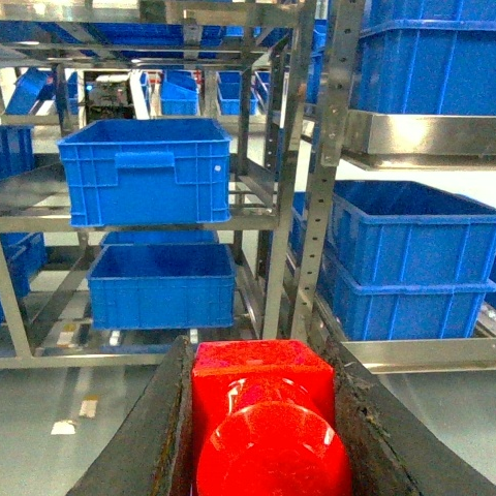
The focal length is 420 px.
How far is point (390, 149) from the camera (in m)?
0.776
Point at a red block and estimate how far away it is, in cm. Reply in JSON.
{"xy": [267, 439], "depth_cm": 6.8}
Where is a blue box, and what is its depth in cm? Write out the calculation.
Location: (145, 286)
Endpoints: (89, 287), (234, 285)
Size in pixels = √((234 - 89)² + (287 - 285)²) = 145 px
Actual size ≈ 40.4 cm
Distance from the camera = focal length · actual size / size in pixels = 420 · 40.4 / 145 = 117.0 cm
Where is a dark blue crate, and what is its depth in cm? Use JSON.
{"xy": [395, 231], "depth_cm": 92.3}
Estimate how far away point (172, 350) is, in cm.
9.7
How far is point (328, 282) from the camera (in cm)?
118.3
